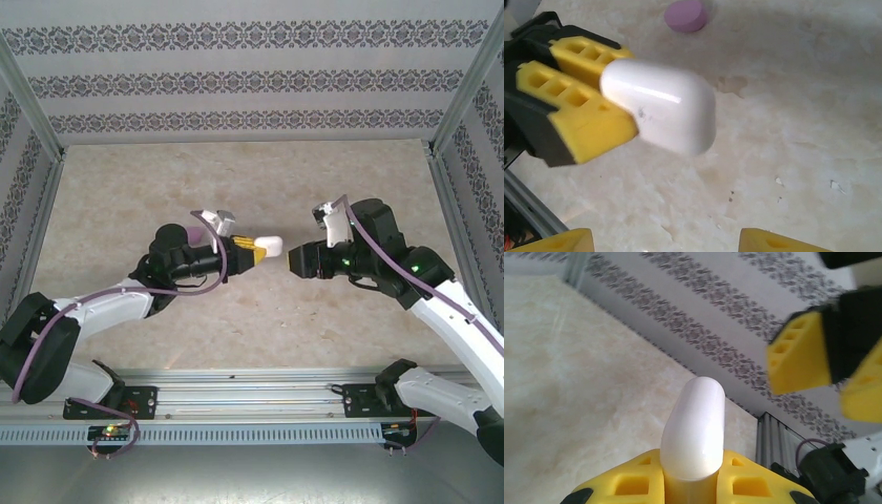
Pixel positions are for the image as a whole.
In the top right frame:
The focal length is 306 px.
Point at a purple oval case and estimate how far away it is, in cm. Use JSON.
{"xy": [685, 16], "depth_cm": 41.6}
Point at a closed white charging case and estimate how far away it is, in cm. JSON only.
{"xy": [668, 105], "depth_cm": 12.8}
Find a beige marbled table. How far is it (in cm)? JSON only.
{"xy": [819, 63], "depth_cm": 33.3}
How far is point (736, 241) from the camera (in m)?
0.320
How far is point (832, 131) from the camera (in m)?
0.306
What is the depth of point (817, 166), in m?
0.304
